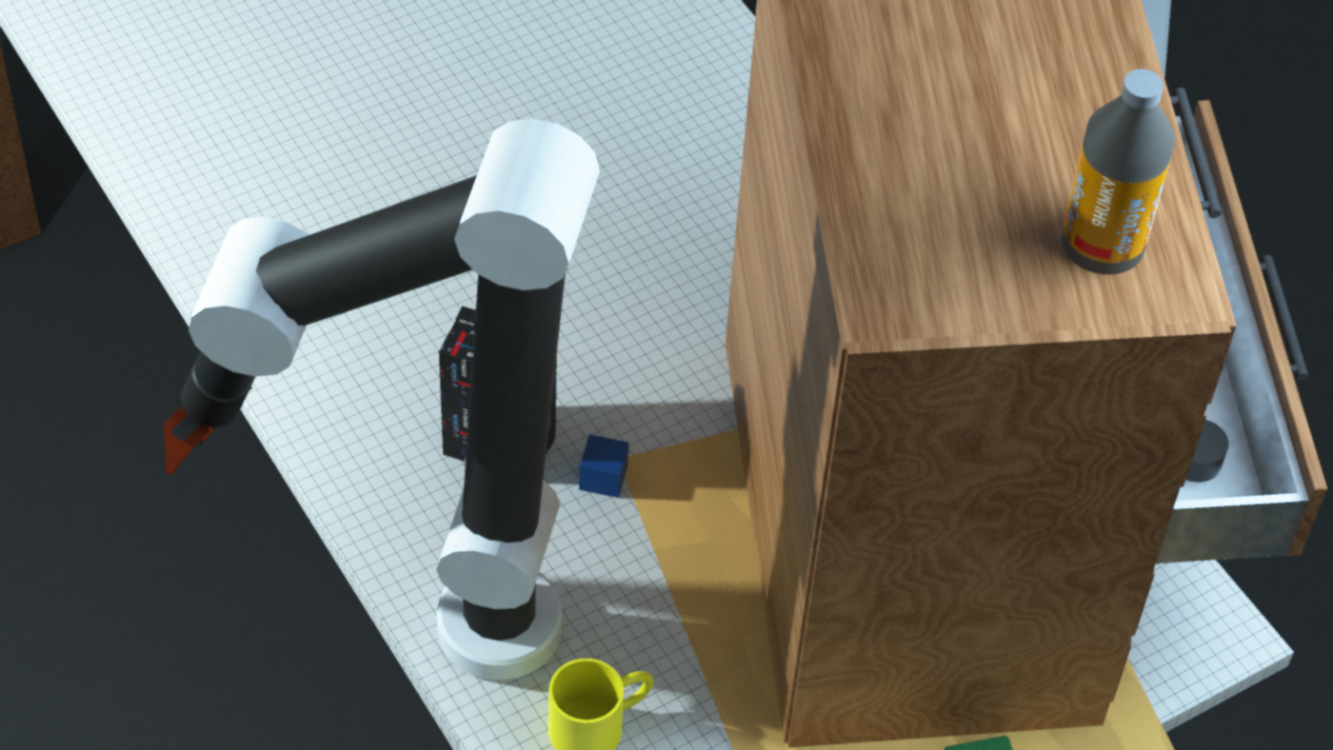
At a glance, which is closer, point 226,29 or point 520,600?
point 520,600

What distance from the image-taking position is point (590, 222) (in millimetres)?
3070

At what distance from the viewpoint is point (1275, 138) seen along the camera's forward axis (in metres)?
4.430

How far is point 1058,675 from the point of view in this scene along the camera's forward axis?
8.583ft

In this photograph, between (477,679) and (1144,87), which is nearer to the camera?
(1144,87)

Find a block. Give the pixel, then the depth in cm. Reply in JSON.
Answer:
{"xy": [604, 465], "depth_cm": 281.6}

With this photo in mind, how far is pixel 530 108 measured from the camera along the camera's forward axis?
3.171 metres

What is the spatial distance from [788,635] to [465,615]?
1.076 ft

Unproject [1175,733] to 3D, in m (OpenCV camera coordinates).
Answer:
(0.691, 0.486, 3.750)

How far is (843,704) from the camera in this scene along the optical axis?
261.8cm

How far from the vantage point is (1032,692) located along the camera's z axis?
8.651 ft

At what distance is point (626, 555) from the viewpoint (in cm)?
280.2

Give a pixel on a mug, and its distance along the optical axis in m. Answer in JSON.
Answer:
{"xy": [590, 704], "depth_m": 2.689}

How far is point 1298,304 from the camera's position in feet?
13.849

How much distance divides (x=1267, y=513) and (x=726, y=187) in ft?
2.838

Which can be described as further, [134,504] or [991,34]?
[134,504]

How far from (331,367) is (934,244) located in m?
0.892

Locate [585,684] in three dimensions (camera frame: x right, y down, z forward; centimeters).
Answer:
(-7.9, 29.9, 266.9)

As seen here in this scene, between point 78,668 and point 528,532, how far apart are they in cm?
137.6
